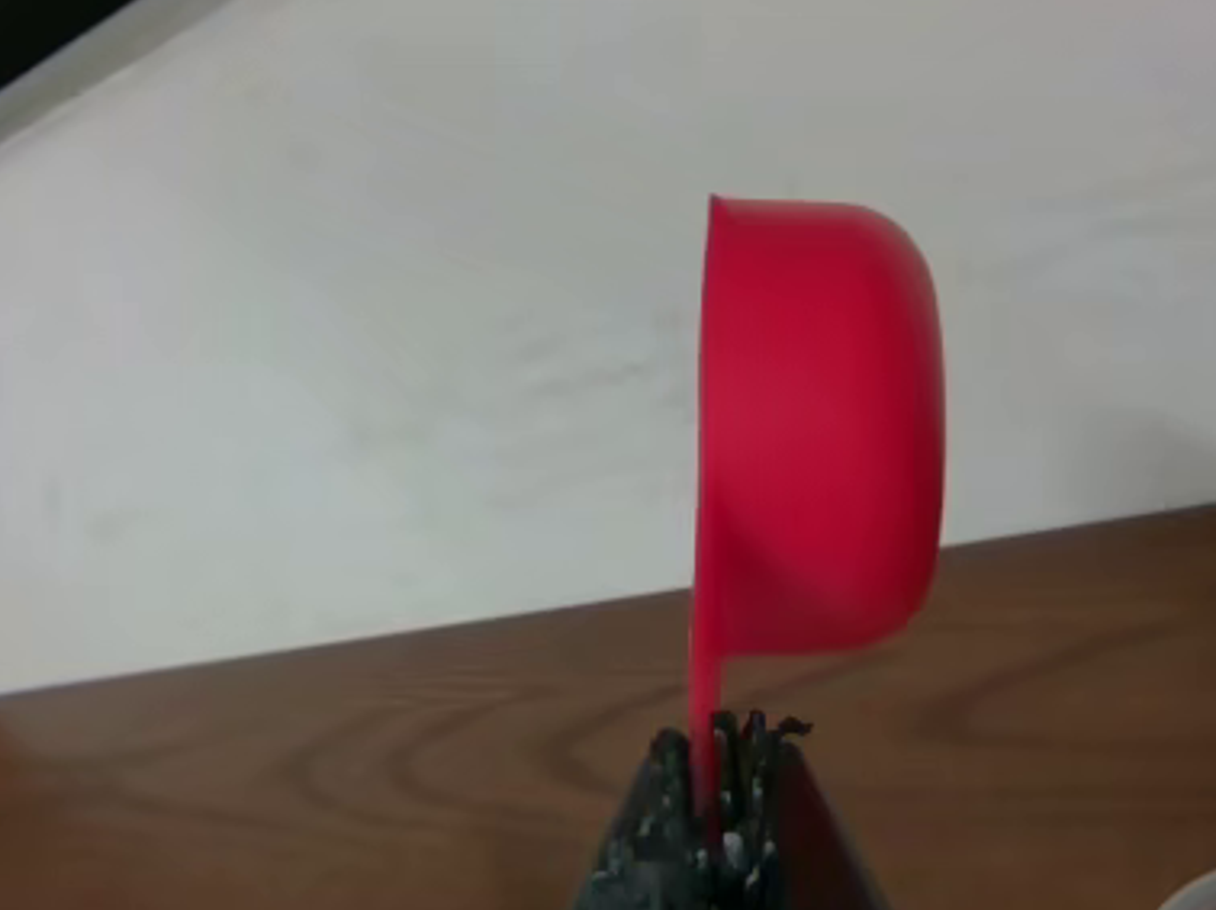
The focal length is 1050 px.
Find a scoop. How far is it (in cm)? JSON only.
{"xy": [818, 506], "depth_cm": 10.0}
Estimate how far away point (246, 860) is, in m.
0.578
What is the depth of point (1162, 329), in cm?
42.3
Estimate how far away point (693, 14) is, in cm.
39.7
